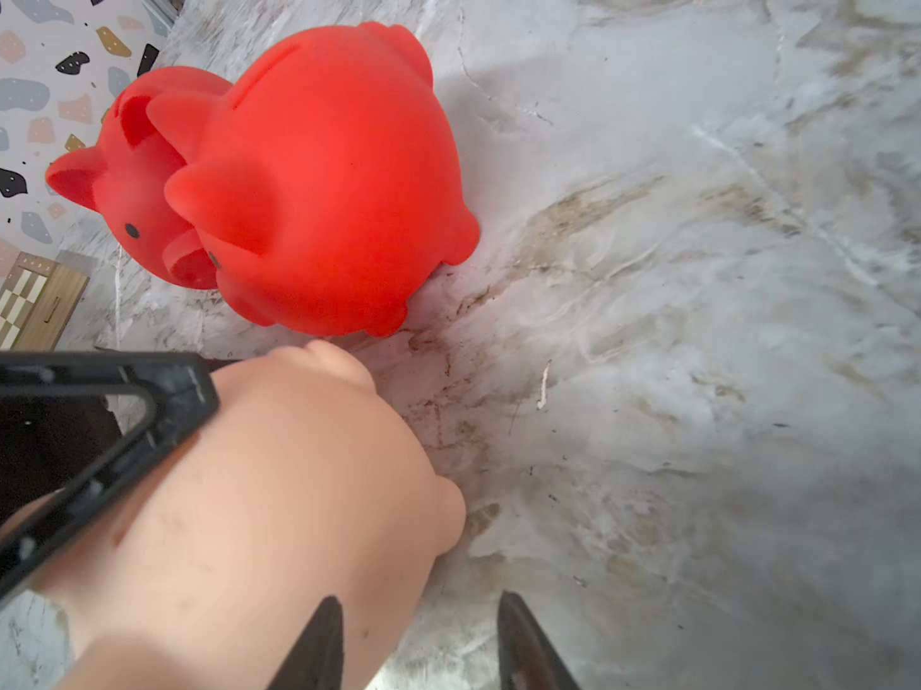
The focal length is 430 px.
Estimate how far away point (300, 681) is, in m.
0.070
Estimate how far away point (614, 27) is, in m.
0.211
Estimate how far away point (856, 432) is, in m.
0.122
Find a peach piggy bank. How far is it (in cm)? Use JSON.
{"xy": [300, 506], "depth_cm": 11.3}
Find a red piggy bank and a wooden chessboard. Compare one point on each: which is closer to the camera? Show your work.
Red piggy bank: at (317, 190), depth: about 14.6 cm
Wooden chessboard: at (35, 301), depth: about 40.3 cm
Compare the depths: 14.6 < 40.3
Closer to the camera: red piggy bank
